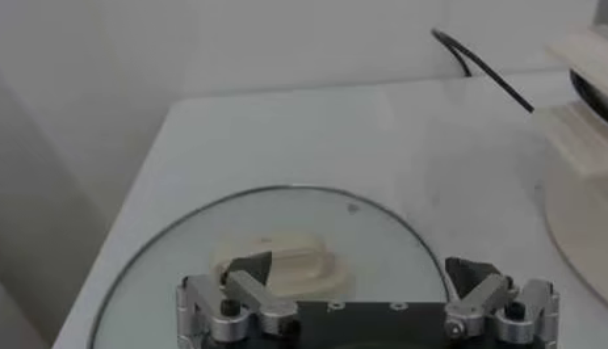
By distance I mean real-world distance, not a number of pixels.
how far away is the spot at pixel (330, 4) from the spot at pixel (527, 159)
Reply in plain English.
approx 0.325 metres
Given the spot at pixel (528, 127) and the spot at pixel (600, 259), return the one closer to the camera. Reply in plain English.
The spot at pixel (600, 259), I think.
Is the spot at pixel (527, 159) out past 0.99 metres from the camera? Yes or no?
no
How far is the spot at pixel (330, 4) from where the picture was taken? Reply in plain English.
The spot at pixel (330, 4) sits about 0.581 metres away.
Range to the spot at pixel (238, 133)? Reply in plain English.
Roughly 0.568 metres.
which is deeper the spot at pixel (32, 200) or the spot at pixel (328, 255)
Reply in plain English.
Looks like the spot at pixel (32, 200).
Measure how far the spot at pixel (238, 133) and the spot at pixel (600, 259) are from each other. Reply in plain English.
approx 0.419 metres
